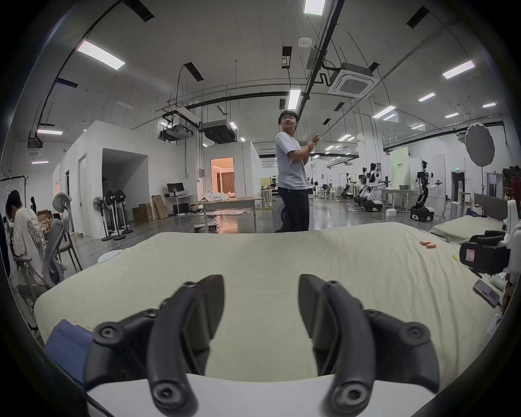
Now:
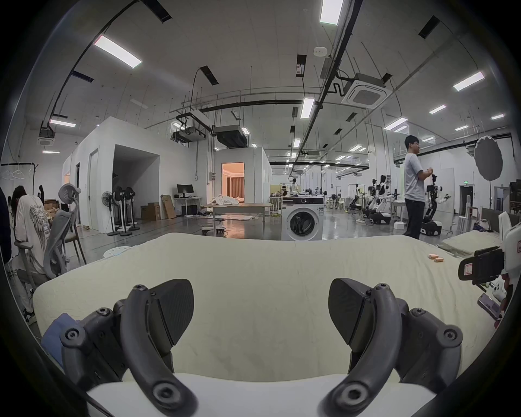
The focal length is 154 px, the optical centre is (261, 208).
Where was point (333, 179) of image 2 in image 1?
[323, 169]
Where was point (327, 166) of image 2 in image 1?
[317, 156]
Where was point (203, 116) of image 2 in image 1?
[189, 113]
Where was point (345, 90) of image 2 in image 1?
[332, 80]
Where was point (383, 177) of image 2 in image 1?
[373, 165]
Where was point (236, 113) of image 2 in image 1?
[223, 108]
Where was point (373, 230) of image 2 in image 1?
[365, 218]
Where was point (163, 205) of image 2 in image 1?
[154, 205]
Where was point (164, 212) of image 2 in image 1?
[156, 212]
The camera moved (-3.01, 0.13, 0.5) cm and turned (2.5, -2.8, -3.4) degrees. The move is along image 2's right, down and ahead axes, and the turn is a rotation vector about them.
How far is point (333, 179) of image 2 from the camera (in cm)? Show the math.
Match in image 1: (323, 169)
Lens distortion: too large to triangulate
Estimated depth: about 764.7 cm
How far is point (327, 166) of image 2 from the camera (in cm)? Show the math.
Match in image 1: (317, 156)
Lens distortion: too large to triangulate
Estimated depth: about 765.6 cm
